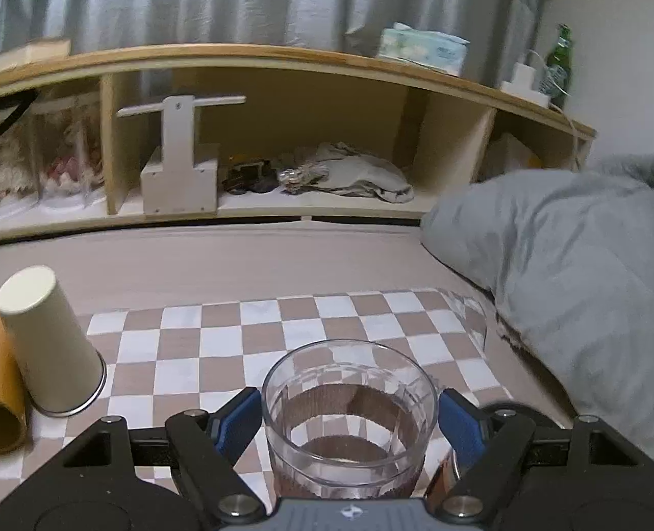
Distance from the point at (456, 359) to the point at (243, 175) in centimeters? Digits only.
52.2
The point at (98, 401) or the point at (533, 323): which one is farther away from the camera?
point at (533, 323)
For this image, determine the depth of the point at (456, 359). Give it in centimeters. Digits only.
35.8
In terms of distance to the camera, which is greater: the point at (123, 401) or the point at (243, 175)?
point at (243, 175)
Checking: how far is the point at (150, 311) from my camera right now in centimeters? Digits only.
36.2
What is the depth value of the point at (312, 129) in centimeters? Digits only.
86.4
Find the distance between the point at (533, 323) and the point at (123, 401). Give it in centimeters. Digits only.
48.8
